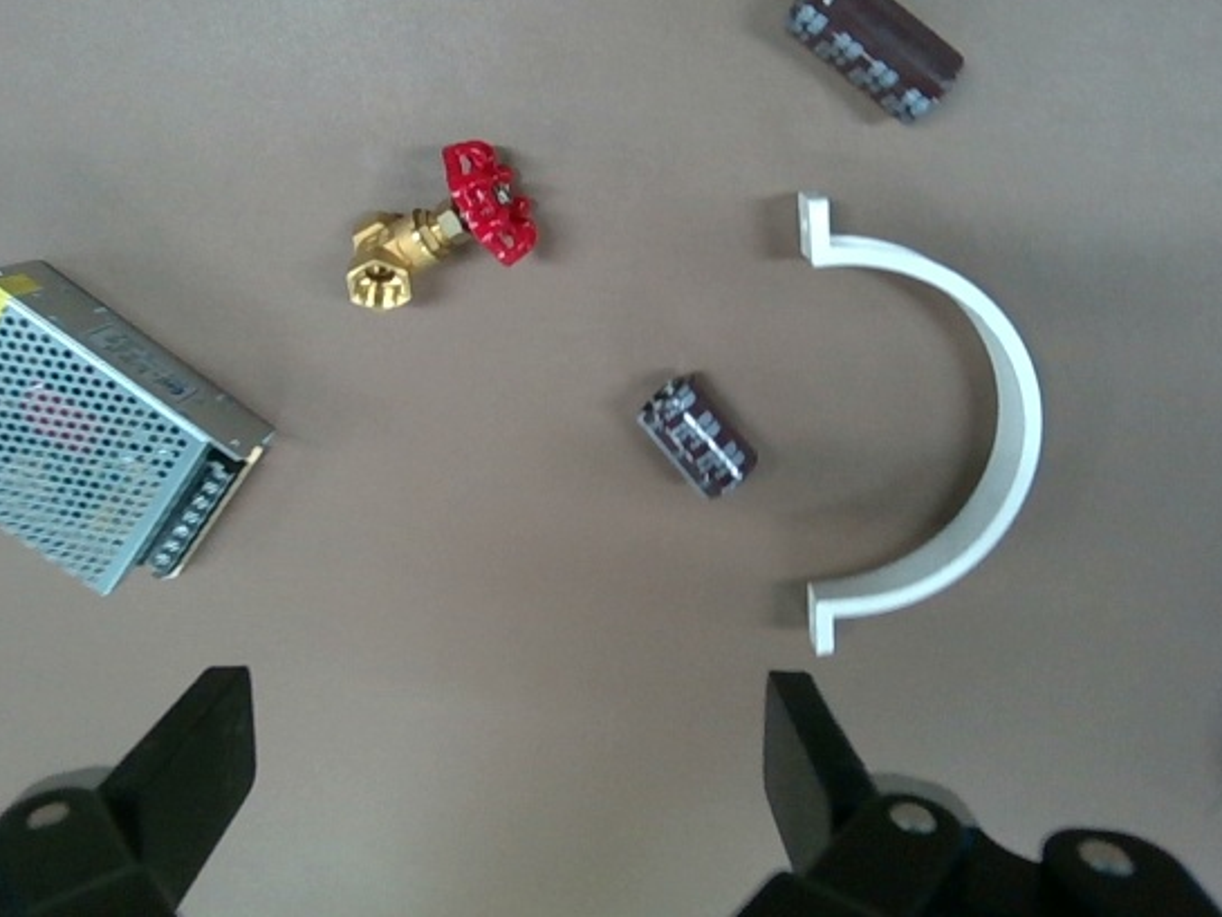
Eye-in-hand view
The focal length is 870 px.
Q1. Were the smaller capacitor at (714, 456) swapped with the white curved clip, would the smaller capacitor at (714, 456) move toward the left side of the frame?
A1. No.

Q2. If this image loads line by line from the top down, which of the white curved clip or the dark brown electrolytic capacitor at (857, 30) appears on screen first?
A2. The dark brown electrolytic capacitor.

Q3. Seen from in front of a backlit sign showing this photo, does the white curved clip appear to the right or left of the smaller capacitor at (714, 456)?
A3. Right.

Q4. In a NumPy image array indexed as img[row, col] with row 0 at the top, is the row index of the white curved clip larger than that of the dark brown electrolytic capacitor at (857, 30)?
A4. Yes.

